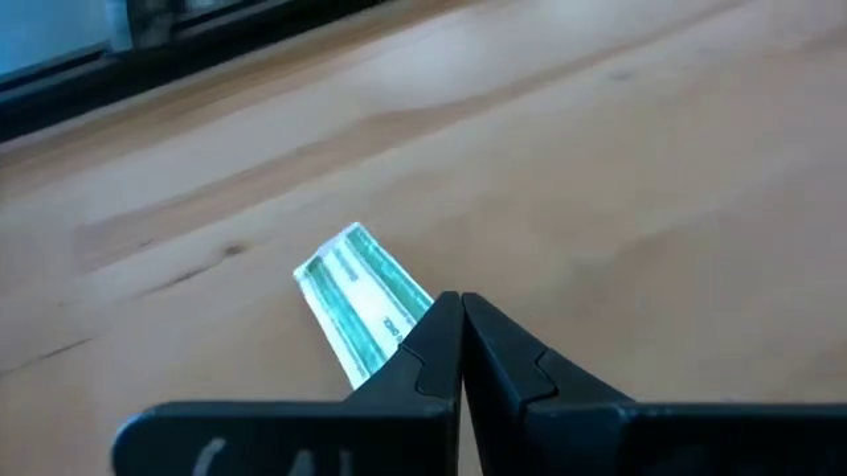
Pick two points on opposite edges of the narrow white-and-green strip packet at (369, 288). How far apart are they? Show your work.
Real span ≈ 3.8 cm
Opposite edges: (324, 331), (397, 263)
Apparent span = √((397 − 324)² + (331 − 263)²) = 100 px
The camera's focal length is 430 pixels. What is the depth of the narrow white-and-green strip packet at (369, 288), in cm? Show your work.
Depth = focal length × real span / apparent span = 430 × 3.8 / 100 = 16.3 cm
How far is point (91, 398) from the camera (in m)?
0.159
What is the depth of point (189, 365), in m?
0.162
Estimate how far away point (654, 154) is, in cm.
18.8
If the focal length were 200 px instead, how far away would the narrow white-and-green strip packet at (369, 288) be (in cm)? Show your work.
Depth = focal length × real span / apparent span = 200 × 3.8 / 100 = 7.6 cm
